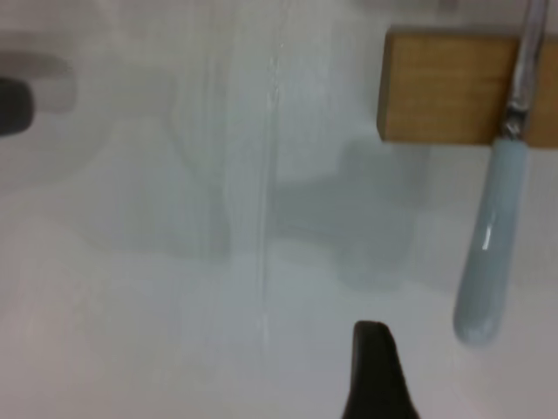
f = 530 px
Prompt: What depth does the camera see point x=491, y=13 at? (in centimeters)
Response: 18.2 centimetres

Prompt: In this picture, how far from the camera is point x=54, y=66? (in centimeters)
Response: 20.6 centimetres

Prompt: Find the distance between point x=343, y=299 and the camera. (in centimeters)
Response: 22.1 centimetres

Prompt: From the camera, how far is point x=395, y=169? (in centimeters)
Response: 20.5 centimetres

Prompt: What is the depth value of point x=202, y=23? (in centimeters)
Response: 19.7 centimetres

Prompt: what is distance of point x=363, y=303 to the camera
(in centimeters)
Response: 22.1 centimetres

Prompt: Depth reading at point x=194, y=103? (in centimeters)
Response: 20.5 centimetres

